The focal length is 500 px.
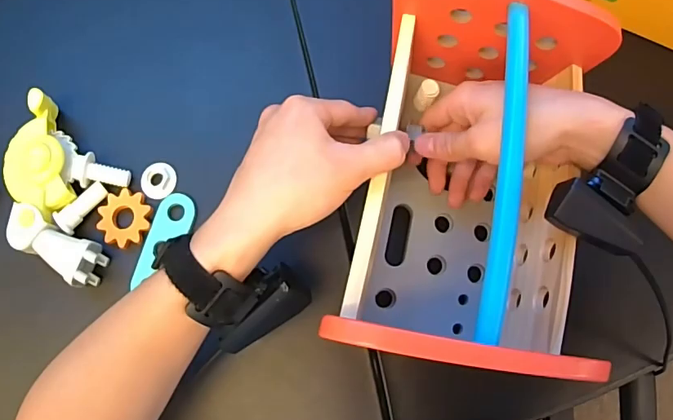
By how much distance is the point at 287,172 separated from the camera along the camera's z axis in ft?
0.971

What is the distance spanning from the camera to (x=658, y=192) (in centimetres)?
27.8

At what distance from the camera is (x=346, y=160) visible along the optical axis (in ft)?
0.984

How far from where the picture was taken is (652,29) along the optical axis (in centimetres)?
45.5

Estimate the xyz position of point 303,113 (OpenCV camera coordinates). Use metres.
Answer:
(-0.021, -0.060, 0.312)

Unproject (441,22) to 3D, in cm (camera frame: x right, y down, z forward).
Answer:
(8.2, -14.2, 35.9)

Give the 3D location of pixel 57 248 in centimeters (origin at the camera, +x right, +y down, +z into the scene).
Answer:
(-24.2, 3.8, 39.1)

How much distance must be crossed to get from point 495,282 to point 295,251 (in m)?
0.191

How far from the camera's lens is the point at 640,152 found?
0.892 ft

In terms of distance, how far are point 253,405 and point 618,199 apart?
319 millimetres

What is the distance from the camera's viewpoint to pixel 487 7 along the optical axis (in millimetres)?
327

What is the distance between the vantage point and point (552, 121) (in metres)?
0.303

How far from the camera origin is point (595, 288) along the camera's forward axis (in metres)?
0.415

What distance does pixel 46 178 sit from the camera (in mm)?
406
